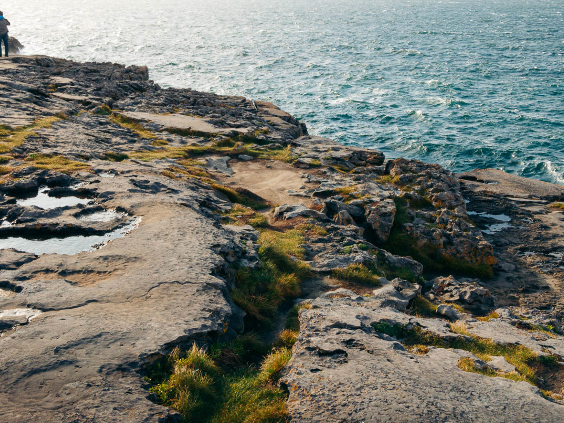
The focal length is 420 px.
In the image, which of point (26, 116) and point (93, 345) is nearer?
point (93, 345)

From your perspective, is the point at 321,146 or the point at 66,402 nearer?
the point at 66,402

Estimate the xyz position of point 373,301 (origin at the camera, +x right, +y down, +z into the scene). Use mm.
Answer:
(2587, 2522, 11718)

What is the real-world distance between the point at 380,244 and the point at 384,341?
983cm

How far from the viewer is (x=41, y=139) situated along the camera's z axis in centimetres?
1888

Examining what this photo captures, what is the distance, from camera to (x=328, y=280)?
43.0ft

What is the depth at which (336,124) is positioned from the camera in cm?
4753

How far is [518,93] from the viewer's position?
176 ft

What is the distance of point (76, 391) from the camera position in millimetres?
6222

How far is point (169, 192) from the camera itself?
48.2 ft

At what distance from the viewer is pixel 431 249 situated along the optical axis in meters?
18.2

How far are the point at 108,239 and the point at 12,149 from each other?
902 centimetres

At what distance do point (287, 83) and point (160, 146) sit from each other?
43.5 meters

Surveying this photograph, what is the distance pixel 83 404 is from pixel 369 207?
15154 mm

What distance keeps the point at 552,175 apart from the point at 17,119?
3816cm

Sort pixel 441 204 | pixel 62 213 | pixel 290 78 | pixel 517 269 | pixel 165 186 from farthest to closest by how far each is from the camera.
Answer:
pixel 290 78
pixel 441 204
pixel 517 269
pixel 165 186
pixel 62 213

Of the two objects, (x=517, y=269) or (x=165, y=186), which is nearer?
(x=165, y=186)

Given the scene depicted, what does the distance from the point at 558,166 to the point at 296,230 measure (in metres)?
30.5

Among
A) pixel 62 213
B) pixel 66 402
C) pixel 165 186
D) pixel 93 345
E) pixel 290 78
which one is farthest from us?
pixel 290 78

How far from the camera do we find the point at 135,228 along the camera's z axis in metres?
11.7

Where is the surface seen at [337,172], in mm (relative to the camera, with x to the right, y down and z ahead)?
(3251, -2290, 24482)

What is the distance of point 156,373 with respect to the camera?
6.94 metres

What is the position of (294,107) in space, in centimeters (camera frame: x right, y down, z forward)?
(155, -1317, 5301)
